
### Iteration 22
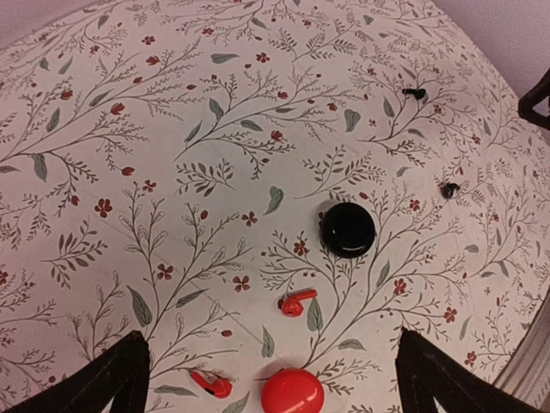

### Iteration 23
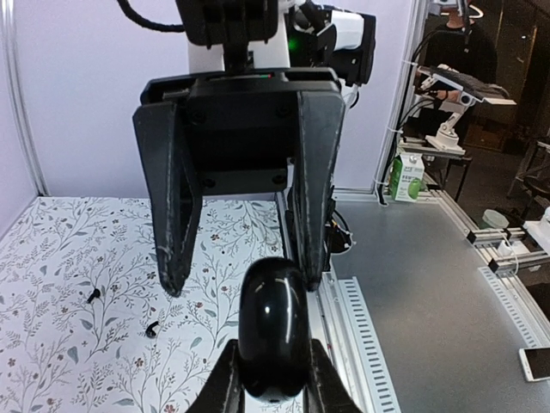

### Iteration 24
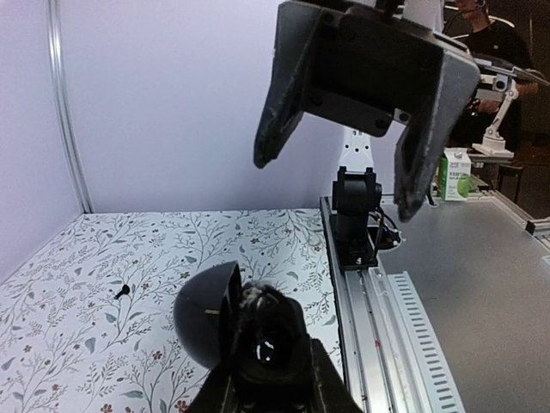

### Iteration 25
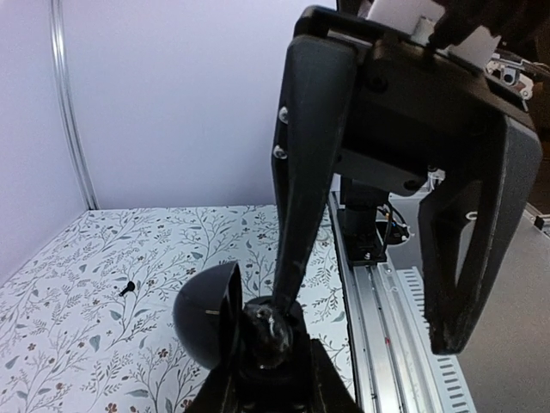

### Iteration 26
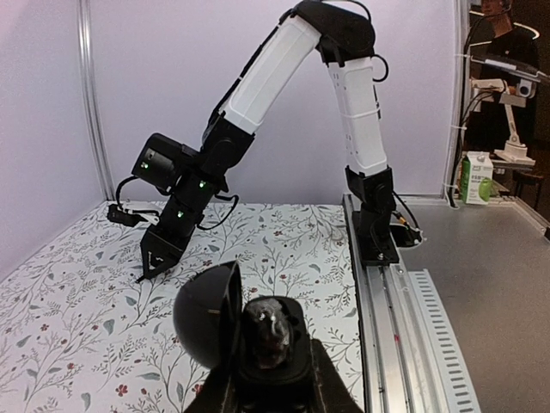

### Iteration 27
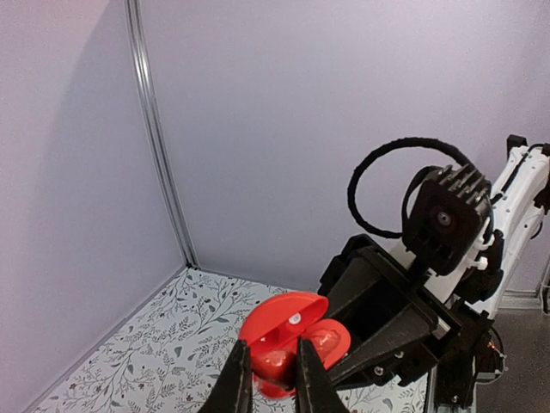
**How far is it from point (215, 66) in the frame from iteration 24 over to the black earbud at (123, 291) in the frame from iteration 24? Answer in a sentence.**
They're about 21.0 inches apart.

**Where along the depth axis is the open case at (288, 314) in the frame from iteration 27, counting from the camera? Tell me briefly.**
Close to 4.7 inches.

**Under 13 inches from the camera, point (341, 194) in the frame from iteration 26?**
No

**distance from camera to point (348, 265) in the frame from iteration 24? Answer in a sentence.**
Point (348, 265) in the frame from iteration 24 sits about 18.9 inches away.

